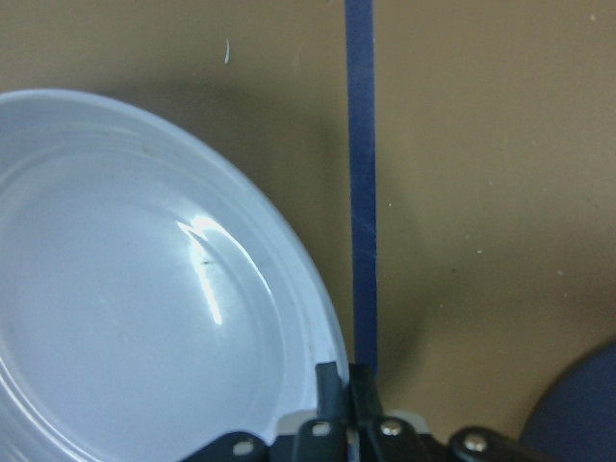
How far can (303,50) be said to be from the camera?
16.4 cm

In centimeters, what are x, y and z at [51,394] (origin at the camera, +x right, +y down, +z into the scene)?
(-11.9, 7.5, 20.5)

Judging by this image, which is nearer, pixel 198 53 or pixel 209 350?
pixel 198 53

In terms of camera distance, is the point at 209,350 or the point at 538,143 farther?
the point at 209,350

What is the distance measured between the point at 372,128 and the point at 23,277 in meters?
0.159

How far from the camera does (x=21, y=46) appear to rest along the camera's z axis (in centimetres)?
17.4

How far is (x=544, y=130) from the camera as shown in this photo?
0.163 metres

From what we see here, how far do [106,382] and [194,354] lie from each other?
4.5 centimetres

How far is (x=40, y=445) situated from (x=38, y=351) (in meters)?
0.046

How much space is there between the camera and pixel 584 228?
0.171m

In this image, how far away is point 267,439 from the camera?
0.638 ft

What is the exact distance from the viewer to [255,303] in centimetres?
18.0

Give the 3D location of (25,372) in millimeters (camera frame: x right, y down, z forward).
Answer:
(-129, 65, 203)

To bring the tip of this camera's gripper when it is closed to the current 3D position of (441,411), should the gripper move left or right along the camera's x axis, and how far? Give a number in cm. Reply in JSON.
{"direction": "right", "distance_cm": 4.6}

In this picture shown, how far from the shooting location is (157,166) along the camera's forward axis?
0.165m

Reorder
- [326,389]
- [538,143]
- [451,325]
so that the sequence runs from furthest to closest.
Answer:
[451,325] > [538,143] > [326,389]

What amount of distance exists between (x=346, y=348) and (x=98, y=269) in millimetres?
110

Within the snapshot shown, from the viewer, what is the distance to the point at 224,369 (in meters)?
0.192

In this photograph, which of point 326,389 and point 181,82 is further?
point 181,82

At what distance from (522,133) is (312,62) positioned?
0.267 feet

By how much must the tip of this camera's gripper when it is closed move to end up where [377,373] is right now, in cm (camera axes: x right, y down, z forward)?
(1.8, 0.5, 3.5)

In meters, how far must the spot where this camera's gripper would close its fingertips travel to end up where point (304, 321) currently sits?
0.029

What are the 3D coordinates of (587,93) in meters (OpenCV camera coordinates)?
(0.099, -0.049, 0.158)

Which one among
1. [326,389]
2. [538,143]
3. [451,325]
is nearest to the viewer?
[326,389]

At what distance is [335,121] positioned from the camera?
6.67 inches

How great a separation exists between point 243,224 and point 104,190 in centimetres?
5.7

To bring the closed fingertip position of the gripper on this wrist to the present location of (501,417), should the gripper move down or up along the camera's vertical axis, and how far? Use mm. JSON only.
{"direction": "down", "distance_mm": 24}
